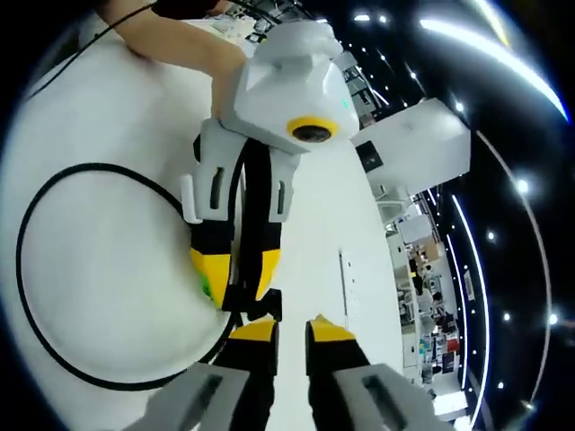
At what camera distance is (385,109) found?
2509mm

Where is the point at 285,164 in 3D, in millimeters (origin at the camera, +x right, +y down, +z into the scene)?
(-4, -50, 149)

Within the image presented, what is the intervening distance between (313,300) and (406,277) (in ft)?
7.350

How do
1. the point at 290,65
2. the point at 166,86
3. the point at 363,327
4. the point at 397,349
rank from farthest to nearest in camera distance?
the point at 397,349
the point at 363,327
the point at 166,86
the point at 290,65

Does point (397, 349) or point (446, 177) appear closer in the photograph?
point (397, 349)

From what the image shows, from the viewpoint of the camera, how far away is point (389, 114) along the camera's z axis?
7.526 feet

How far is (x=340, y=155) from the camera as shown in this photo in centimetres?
67.6

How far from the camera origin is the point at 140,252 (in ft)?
0.331

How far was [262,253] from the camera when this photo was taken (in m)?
0.144

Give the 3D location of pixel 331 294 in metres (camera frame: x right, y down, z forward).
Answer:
(0.065, 0.109, 0.277)

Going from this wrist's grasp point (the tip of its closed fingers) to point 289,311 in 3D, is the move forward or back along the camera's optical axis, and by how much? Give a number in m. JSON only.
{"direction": "forward", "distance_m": 0.069}

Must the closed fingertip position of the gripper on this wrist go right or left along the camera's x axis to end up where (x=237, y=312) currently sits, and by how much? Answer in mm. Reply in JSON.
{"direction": "left", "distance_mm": 55}

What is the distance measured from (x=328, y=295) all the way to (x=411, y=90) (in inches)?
186.12

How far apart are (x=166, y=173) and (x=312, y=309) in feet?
0.742

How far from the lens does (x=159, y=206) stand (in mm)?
123

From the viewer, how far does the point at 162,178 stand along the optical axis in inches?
5.15

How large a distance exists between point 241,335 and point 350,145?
1221 mm

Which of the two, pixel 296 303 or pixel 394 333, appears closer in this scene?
pixel 296 303

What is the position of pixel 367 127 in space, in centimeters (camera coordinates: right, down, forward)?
(117.3, -148.0, 241.4)

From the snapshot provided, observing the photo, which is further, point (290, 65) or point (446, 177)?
point (446, 177)

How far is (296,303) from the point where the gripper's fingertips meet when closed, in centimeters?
8.8

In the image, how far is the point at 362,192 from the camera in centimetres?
75.9

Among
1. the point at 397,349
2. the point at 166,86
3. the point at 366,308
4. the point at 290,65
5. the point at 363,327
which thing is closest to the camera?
the point at 290,65

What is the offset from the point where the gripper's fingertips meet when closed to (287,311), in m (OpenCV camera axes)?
(-0.014, 0.039, 0.065)

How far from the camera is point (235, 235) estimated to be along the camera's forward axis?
0.581 ft

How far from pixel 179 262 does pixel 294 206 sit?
0.616 feet

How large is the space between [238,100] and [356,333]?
1.231 ft
